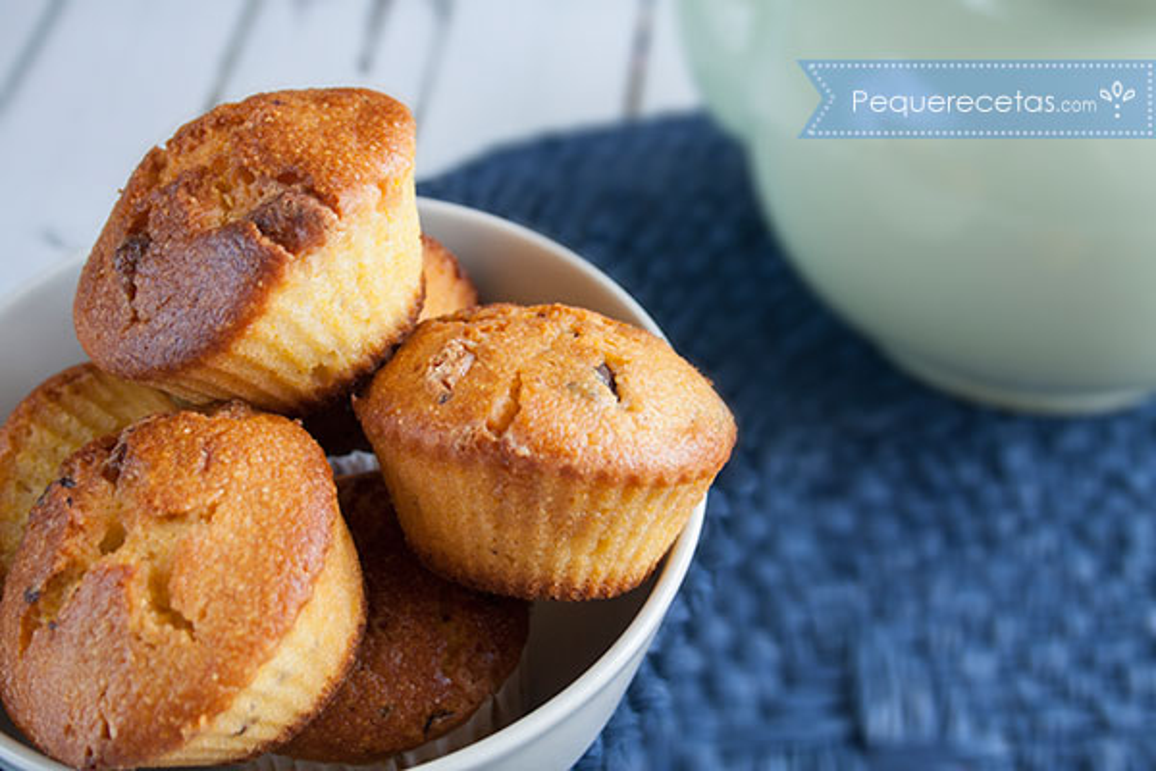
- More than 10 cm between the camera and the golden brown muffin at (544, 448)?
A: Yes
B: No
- A
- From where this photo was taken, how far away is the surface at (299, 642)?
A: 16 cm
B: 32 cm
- B
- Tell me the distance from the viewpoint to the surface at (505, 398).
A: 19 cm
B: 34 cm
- B
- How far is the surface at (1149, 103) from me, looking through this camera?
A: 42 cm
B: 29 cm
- A
